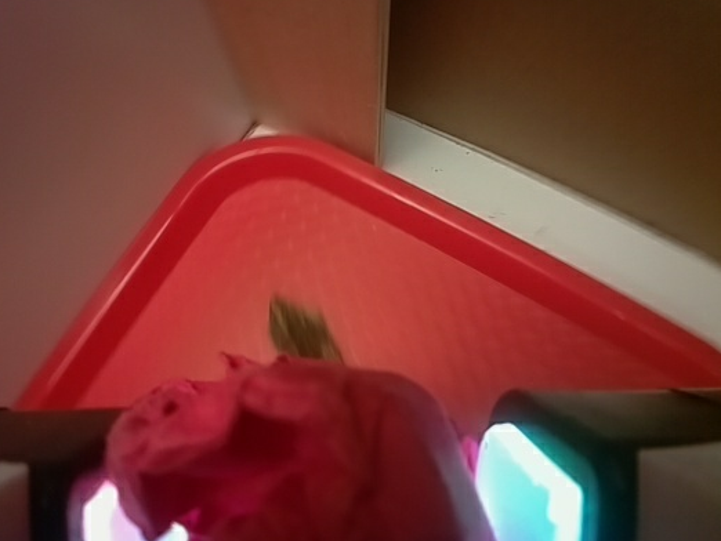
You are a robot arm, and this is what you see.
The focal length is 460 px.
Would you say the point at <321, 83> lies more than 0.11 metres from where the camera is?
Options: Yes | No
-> Yes
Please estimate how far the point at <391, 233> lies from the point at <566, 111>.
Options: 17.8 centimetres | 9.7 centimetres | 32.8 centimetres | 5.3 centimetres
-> 9.7 centimetres
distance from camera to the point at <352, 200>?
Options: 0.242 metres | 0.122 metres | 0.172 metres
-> 0.242 metres
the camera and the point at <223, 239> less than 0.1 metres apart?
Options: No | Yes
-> No
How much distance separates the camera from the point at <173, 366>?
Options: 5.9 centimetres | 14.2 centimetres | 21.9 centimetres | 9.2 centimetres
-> 21.9 centimetres
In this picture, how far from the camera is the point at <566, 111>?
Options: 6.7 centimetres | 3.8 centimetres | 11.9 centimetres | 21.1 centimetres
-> 21.1 centimetres
